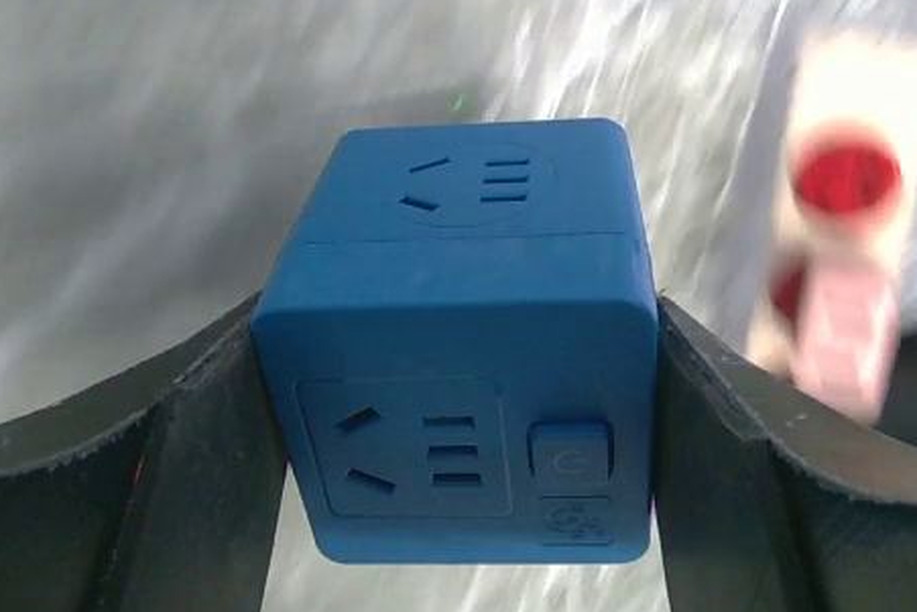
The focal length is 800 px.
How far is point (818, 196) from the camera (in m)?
0.284
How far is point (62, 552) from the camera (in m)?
0.067
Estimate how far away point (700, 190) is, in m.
0.302
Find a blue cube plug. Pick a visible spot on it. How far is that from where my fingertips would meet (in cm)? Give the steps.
Where the fingertips would meet: at (475, 307), depth ~ 14.9 cm
Blue cube plug: at (458, 324), depth ~ 11.0 cm
Forward = object depth - fingertip depth = 11.0 - 14.9 = -3.9 cm
Right of the fingertips ~ -0.1 cm
Down from the fingertips ~ -0.2 cm
Total distance = sqrt(forward**2 + right**2 + down**2) = sqrt((-3.9)**2 + (-0.1)**2 + (-0.2)**2) = 3.9 cm
